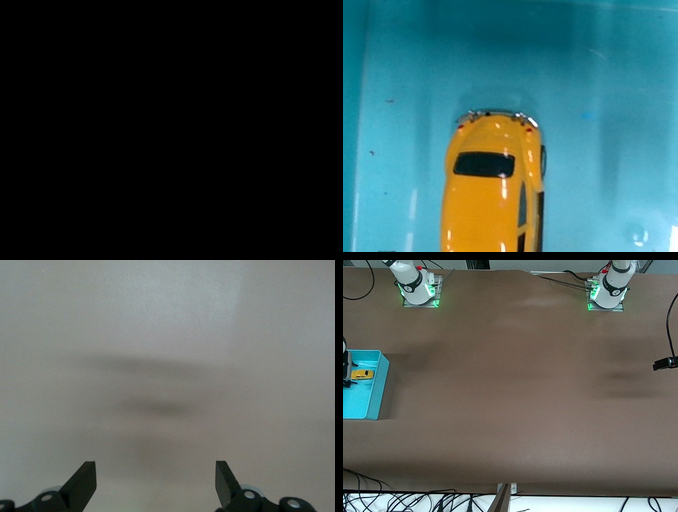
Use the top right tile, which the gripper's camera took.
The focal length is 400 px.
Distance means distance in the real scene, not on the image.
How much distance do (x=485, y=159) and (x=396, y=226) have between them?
83mm

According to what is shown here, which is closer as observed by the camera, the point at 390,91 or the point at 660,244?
the point at 660,244

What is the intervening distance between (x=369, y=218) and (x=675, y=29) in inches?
7.35

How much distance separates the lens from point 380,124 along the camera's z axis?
21.8cm

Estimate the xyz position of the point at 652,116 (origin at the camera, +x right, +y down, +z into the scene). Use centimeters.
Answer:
(6.9, -0.4, 18.7)

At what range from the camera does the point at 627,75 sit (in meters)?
0.188

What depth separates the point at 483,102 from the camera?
205 mm

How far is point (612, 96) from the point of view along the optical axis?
191 mm

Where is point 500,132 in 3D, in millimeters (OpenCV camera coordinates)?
(-4, 3, 176)

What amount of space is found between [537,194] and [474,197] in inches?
1.39

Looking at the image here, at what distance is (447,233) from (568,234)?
0.212 feet

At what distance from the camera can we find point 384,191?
22.0cm

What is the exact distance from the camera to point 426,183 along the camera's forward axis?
0.215 metres

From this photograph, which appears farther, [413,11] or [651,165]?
[413,11]

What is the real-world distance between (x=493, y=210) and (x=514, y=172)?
0.058ft

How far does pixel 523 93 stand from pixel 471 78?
0.028 metres

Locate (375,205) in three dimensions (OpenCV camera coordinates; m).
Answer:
(-0.073, 0.043, 0.222)

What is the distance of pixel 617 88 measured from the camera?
0.623ft

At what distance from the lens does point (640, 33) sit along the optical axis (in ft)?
0.609

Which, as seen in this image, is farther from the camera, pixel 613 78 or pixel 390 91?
pixel 390 91

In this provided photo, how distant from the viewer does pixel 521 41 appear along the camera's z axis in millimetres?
199
